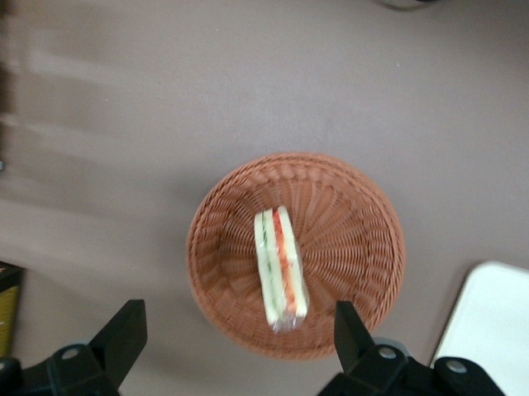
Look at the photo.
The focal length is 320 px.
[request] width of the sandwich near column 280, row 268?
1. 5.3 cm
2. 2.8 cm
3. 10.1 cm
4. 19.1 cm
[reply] 1. 5.3 cm
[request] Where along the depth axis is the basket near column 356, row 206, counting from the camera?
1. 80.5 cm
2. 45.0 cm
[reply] 2. 45.0 cm
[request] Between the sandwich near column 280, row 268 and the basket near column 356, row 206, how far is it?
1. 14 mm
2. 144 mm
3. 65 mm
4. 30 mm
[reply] 2. 144 mm
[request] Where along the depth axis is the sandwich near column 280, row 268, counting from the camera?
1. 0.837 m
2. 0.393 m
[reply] 2. 0.393 m
